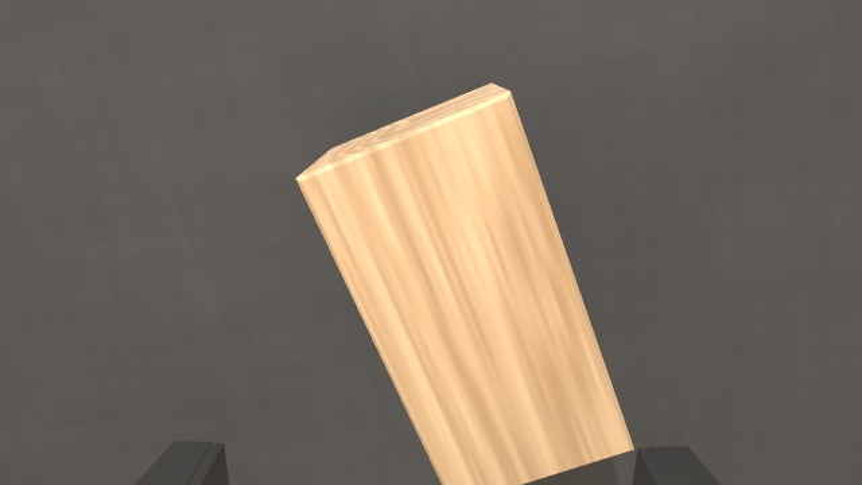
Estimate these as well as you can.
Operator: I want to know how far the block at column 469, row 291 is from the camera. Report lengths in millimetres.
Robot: 82
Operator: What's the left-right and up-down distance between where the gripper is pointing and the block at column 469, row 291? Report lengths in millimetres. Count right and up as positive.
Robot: (+6, +42)
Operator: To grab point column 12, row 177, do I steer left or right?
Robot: left
